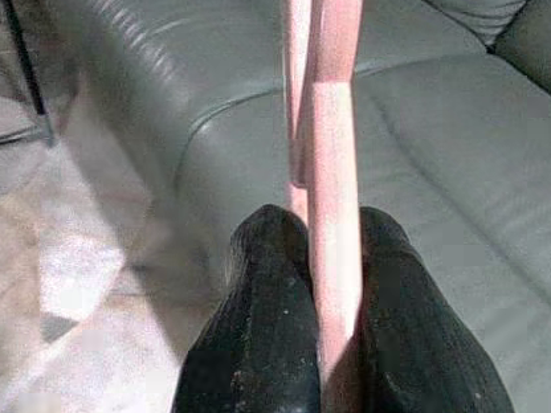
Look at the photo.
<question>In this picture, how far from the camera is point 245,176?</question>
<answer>about 0.531 m</answer>
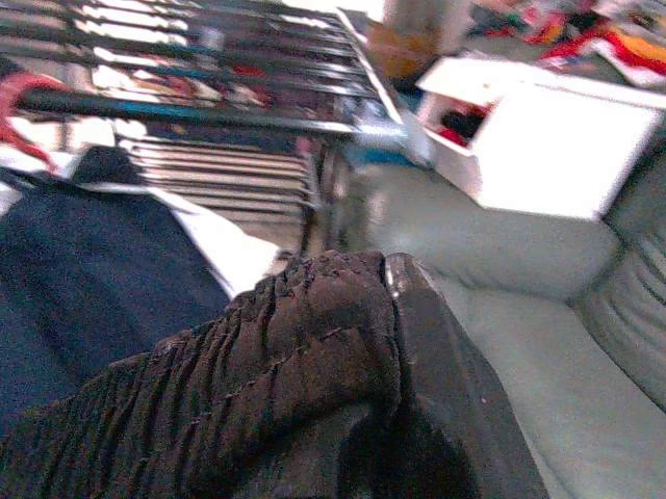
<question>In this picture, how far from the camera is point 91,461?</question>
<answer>about 0.083 m</answer>
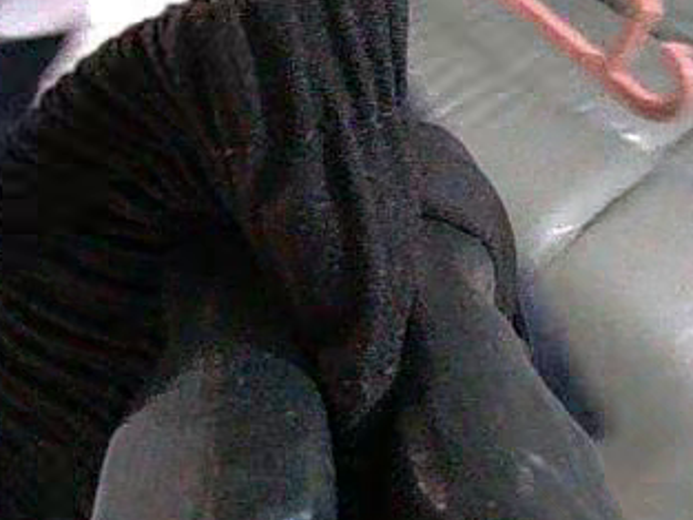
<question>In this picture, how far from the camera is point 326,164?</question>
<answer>about 0.069 m</answer>
